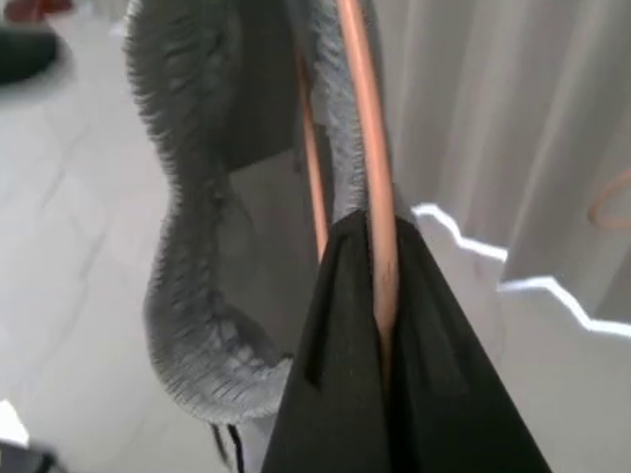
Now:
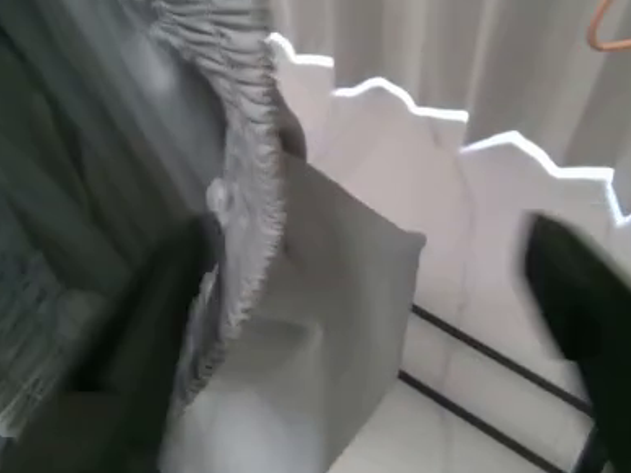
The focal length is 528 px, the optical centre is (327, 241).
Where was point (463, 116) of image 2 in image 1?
[503, 256]
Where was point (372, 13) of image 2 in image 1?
[434, 153]
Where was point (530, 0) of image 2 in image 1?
[577, 166]
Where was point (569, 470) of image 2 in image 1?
out of view
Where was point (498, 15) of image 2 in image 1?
[546, 174]
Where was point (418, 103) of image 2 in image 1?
[464, 234]
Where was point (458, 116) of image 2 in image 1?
[498, 254]
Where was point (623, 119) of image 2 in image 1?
out of view
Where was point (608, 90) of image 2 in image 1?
out of view
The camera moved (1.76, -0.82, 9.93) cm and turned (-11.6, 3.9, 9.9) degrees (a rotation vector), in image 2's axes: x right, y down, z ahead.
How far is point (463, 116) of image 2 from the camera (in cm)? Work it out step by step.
Match in image 1: (503, 256)
Lens distortion: small
Without the rotation = (503, 256) rotated by (11.6, -3.9, -9.9) degrees = (458, 122)
Parallax in y = 122 - 116 = 6 px, too small to triangulate
Depth ≈ 140.2 cm
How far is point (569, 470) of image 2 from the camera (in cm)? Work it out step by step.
Match in image 1: out of view, so can't triangulate
Depth ≈ 98.3 cm
